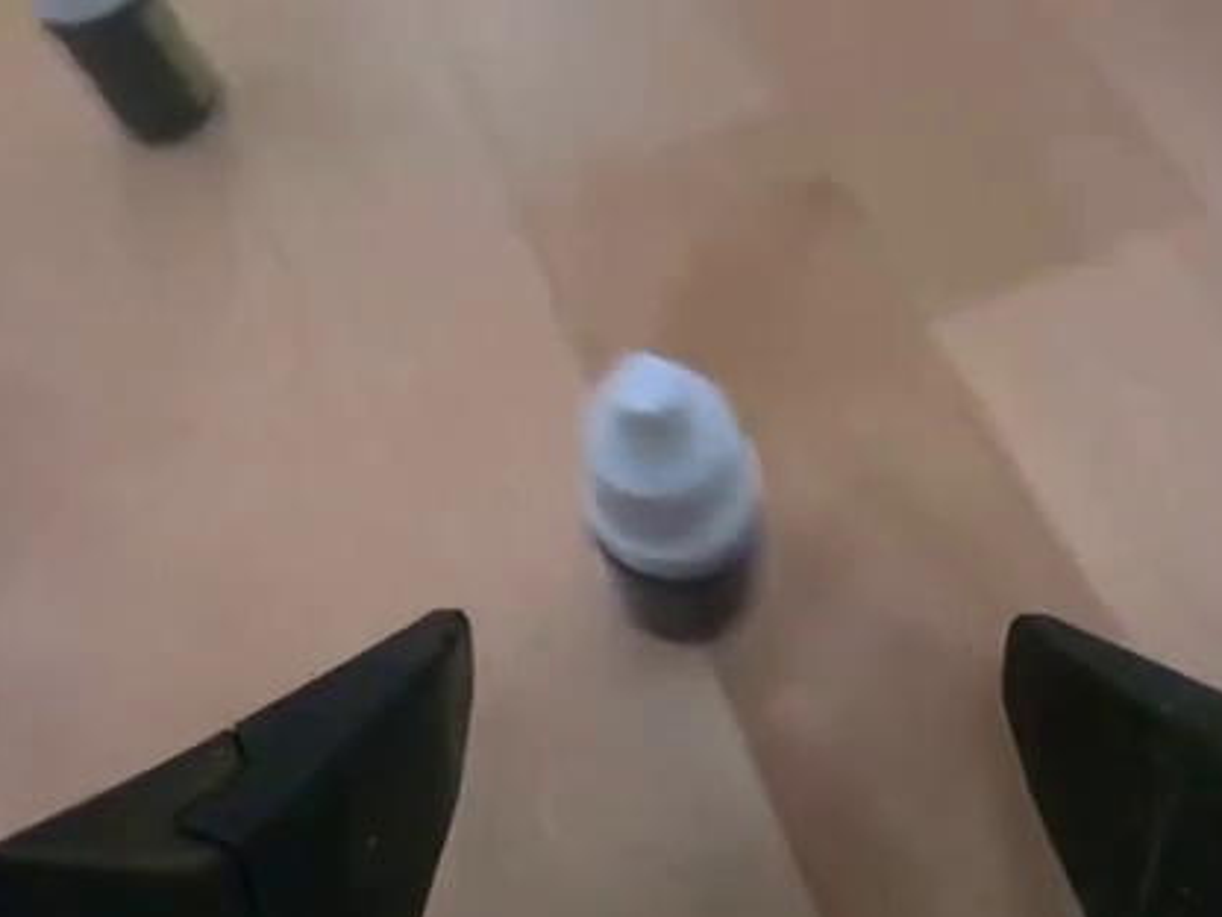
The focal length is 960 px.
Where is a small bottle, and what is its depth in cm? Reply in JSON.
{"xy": [674, 465], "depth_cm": 8.2}
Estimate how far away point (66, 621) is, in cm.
12.8
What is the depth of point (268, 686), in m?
0.121
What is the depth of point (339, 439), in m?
0.136
